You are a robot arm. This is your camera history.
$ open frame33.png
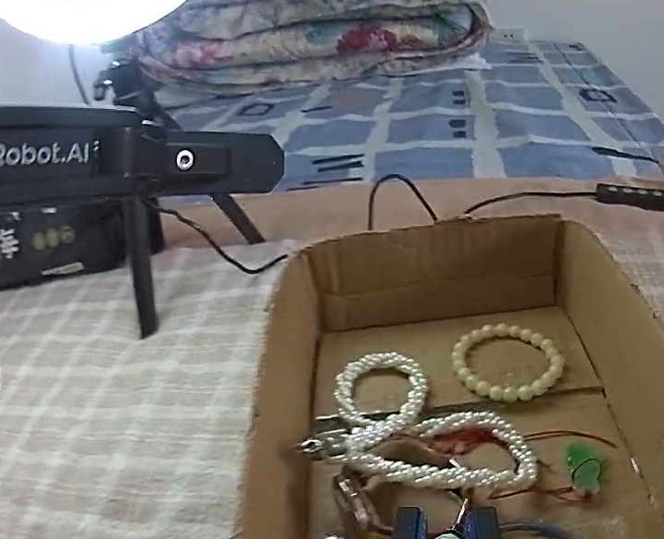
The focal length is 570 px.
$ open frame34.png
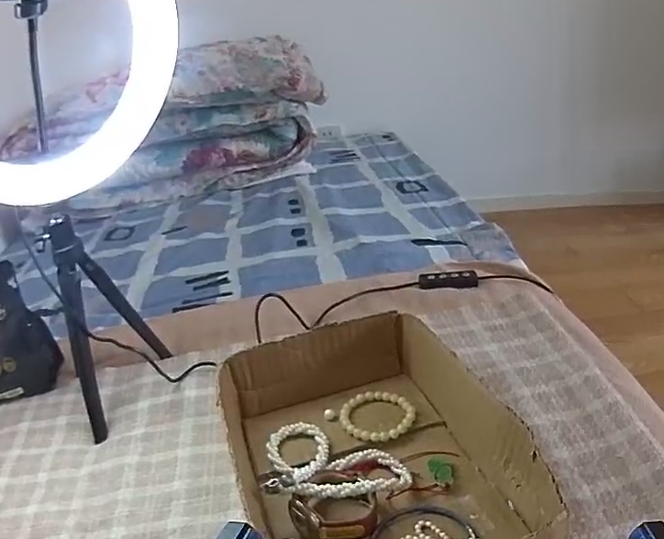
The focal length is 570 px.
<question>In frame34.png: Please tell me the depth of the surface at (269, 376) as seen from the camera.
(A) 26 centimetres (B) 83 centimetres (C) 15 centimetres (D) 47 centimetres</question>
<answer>D</answer>
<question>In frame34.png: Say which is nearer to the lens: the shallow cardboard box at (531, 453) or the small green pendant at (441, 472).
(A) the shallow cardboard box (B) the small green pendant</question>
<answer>A</answer>
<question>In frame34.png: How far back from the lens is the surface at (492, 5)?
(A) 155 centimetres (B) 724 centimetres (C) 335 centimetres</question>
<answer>A</answer>
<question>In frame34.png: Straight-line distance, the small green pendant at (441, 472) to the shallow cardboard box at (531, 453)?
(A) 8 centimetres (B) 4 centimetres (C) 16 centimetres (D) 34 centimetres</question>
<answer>A</answer>
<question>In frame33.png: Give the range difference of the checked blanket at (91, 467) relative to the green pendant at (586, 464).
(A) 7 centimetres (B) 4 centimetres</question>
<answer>A</answer>
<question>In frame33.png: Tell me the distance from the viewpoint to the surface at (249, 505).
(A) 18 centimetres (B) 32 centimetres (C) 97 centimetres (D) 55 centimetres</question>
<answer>A</answer>
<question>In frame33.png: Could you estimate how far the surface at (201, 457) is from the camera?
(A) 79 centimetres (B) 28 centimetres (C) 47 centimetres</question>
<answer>B</answer>
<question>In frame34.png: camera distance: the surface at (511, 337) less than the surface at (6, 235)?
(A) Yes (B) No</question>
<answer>A</answer>
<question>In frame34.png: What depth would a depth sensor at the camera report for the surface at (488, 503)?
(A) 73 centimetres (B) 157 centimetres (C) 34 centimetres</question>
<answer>C</answer>
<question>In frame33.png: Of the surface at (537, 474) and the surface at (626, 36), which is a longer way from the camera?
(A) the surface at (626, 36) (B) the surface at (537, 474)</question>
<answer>A</answer>
